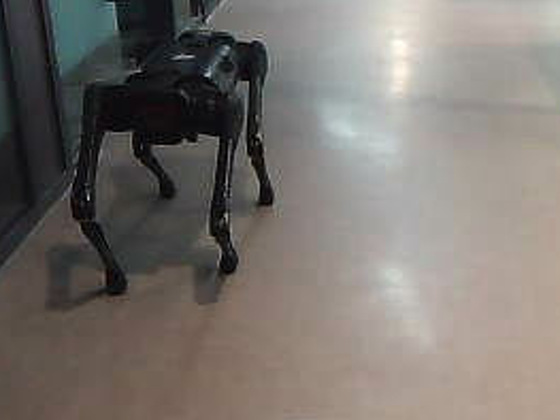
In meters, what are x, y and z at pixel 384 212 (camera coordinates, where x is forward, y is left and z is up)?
(2.594, -0.277, -0.004)

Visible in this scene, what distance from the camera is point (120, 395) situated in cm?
182.1

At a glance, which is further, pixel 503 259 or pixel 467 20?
pixel 467 20

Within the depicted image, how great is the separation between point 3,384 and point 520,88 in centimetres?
245.3

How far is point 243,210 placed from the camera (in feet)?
8.63

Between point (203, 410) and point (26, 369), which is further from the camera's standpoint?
point (26, 369)

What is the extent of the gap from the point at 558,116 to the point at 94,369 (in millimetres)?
2086

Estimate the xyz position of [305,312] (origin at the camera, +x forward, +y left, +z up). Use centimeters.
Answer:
(209.0, -5.3, -22.0)

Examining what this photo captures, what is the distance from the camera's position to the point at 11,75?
2394mm

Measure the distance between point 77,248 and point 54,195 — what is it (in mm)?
284

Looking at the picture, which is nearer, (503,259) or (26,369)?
(26,369)

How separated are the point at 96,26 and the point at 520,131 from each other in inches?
54.41

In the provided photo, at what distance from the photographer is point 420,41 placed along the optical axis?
14.558 ft

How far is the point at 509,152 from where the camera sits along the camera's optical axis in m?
3.02

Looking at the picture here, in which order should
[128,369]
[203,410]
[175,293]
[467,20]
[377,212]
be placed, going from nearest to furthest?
[203,410]
[128,369]
[175,293]
[377,212]
[467,20]

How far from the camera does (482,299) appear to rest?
6.930ft

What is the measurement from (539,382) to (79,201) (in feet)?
3.32

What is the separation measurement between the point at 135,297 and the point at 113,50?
4.392 feet

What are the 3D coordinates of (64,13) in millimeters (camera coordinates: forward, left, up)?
(2850, 576, 531)

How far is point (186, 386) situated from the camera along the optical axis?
183.4 cm

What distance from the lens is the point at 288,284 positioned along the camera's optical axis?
7.269 ft

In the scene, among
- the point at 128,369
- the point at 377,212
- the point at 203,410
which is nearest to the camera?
the point at 203,410

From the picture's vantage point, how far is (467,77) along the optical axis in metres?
3.83
